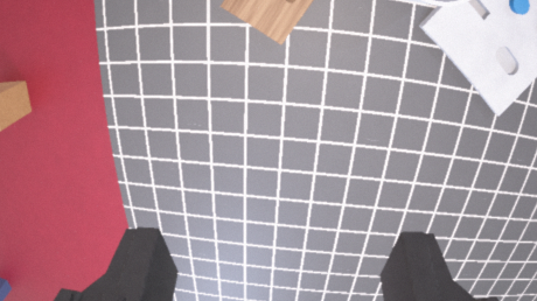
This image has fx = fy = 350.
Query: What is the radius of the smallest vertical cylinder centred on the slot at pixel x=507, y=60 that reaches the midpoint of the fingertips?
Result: Roughly 21 centimeters.
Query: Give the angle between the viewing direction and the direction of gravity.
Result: Roughly 27 deg.
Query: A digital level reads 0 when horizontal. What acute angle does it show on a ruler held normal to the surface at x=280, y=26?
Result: Roughly 90 deg.
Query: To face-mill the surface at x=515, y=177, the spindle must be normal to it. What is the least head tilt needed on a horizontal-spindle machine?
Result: Roughly 90 deg.
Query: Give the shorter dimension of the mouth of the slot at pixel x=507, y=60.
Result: Roughly 2 centimeters.
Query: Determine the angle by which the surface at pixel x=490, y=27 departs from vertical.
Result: Roughly 90 deg.
